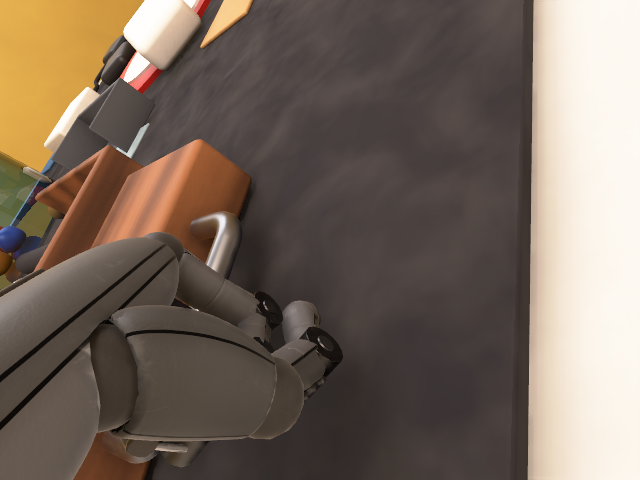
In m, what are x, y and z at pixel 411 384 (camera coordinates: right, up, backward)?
(0.028, -0.045, -0.128)

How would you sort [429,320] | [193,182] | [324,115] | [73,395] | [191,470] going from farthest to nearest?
[324,115], [193,182], [191,470], [429,320], [73,395]

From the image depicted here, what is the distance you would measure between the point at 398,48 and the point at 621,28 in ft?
0.33

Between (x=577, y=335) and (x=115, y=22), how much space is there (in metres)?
2.34

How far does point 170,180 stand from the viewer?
8.80 inches

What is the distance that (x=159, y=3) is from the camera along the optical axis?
544 mm

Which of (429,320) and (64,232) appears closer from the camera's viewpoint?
(429,320)

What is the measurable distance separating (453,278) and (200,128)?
0.999ft

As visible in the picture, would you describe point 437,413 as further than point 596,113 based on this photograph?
No

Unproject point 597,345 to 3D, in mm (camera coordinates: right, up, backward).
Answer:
(76, -29, -114)

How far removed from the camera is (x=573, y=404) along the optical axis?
0.11m

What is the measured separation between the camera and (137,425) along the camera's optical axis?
73 mm

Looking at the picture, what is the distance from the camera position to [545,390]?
11.7 cm

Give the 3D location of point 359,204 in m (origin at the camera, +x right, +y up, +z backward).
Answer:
(0.017, 0.016, -0.184)

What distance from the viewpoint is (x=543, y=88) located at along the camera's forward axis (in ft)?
0.55

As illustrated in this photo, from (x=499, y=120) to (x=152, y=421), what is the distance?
14.8 cm

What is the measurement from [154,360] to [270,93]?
26.9 centimetres

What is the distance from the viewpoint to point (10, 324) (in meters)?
0.06

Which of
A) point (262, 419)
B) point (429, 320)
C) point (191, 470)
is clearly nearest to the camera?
point (262, 419)

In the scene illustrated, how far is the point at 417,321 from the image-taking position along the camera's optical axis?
137mm

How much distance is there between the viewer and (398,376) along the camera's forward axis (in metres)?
0.13

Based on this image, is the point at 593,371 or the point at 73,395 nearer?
the point at 73,395

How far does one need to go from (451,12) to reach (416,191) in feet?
0.35
